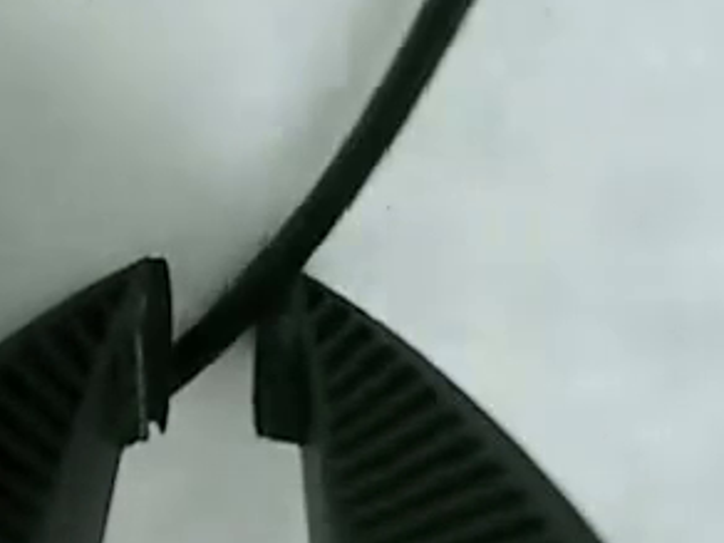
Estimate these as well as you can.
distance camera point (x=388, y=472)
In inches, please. It's roughly 3.9in from the lens.
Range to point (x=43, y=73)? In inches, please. Depth: 4.1in.
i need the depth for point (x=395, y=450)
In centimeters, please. That's 10.1cm.
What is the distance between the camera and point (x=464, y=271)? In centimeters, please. I'd say 11.6cm.
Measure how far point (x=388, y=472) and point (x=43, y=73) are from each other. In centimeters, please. About 4.8cm apart.
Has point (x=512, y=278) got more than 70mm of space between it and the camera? Yes
